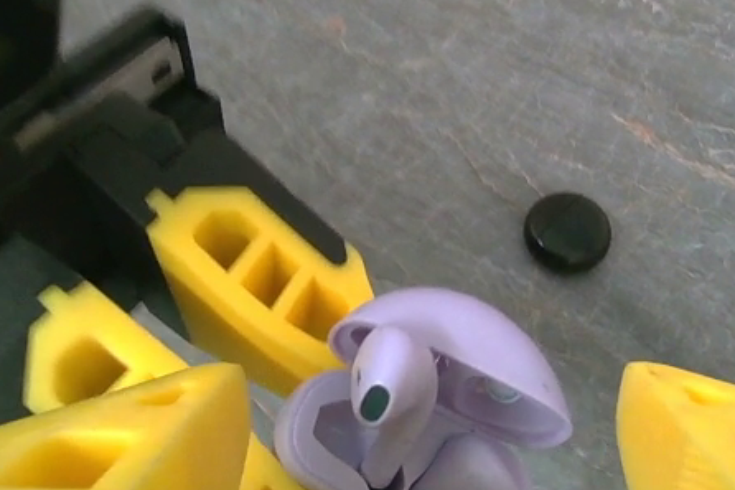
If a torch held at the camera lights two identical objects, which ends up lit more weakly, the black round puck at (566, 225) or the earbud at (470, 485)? the black round puck
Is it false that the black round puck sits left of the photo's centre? yes
